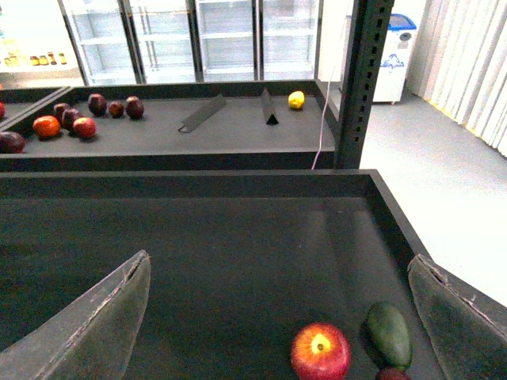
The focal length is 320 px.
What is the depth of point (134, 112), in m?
1.347
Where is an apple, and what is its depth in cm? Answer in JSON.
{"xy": [321, 352], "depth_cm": 41.3}
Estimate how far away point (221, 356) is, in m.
0.477
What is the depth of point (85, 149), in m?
1.118
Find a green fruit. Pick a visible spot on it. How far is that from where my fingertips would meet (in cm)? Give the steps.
Where the fingertips would meet: at (278, 264), depth ≈ 10.0 cm
Green fruit: at (388, 332), depth ≈ 45.6 cm
Forward = object depth - fingertip depth = 45.6 - 10.0 = 35.6 cm
Right of the fingertips ≈ 18.9 cm
Down from the fingertips ≈ 17.9 cm
Distance = √(forward² + right² + down²) = √(35.6² + 18.9² + 17.9²) = 44.1 cm
